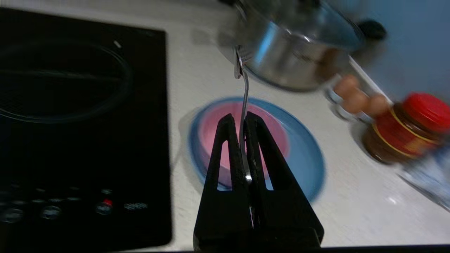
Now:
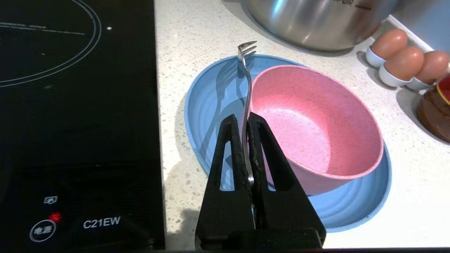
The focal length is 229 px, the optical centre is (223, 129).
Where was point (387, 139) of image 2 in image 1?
[334, 159]
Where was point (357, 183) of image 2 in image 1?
hidden
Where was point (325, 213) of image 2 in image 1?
hidden
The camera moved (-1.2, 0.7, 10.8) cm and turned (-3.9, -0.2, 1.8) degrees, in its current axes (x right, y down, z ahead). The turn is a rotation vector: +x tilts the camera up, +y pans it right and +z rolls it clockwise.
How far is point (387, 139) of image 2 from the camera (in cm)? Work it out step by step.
Same point in image 1: (334, 159)
Lens distortion: small
With the camera's turn undone = (334, 159) rotated by (3.9, 0.2, -1.8) degrees = (335, 140)
Disparity in x = 335 − 387 = -52 px
Pixels from centre = 335 − 223 = 112 px
Depth = (focal length × move right − pixels from centre × move ahead) ÷ disparity = (229 × (-1.2) − 112 × 10.8) ÷ (-52) = (-274.8 − 1209.6) ÷ (-52) = -1484.4 ÷ (-52) = 28.5 cm
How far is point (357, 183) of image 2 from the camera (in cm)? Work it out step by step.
Same point in image 1: hidden, so can't triangulate
Estimated depth ≈ 21.0 cm
